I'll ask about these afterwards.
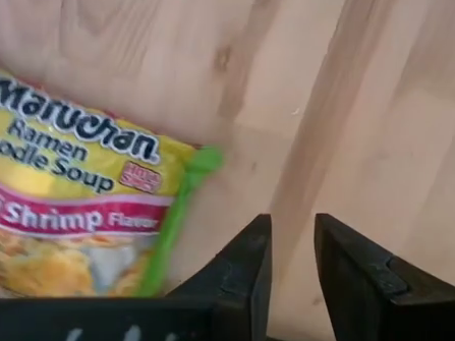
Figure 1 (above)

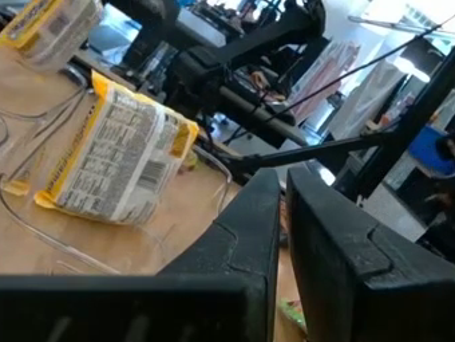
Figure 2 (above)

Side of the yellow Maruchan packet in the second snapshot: left.
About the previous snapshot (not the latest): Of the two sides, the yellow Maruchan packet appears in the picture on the left.
